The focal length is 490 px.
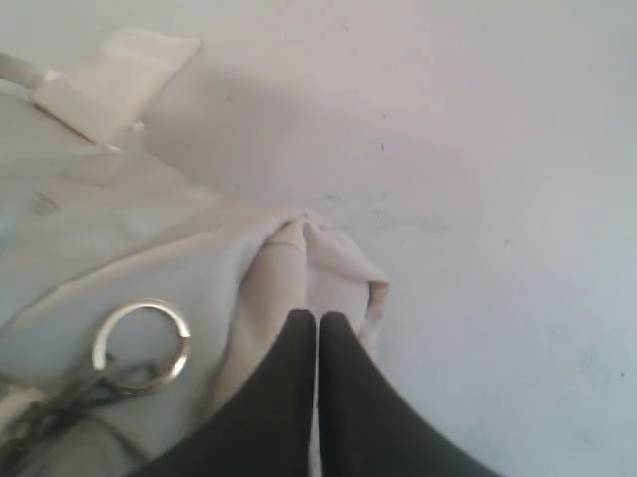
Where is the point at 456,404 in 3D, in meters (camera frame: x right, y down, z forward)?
(0.085, 0.116, 0.303)

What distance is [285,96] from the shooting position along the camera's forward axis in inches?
13.42

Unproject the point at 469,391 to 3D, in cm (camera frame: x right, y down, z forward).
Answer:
(9.3, 10.7, 30.3)

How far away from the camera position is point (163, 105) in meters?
0.349

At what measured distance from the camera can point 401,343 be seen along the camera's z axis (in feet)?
1.016

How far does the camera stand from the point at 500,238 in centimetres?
31.4

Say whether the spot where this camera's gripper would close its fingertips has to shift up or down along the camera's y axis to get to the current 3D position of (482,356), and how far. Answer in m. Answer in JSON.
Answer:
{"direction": "down", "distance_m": 0.055}

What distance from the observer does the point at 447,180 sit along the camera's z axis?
0.322 metres

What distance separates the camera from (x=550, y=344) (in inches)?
11.91

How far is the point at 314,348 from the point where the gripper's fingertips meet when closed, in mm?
23

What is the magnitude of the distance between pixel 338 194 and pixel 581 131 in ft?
0.529

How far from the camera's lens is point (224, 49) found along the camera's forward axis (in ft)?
1.149

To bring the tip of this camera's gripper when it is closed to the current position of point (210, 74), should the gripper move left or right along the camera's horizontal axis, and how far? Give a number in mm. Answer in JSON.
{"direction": "left", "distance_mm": 75}

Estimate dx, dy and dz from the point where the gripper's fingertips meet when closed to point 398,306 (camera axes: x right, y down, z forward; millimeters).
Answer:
(52, 26, 193)

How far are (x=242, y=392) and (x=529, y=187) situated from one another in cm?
28.3

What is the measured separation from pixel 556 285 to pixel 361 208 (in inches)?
5.11

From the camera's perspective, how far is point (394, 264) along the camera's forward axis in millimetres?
317

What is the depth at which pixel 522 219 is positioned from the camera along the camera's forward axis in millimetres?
314

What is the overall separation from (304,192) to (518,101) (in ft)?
0.503

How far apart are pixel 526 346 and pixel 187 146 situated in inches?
10.10

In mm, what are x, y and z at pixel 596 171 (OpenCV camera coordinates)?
(177, -29, 314)

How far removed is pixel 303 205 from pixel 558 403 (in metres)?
0.198
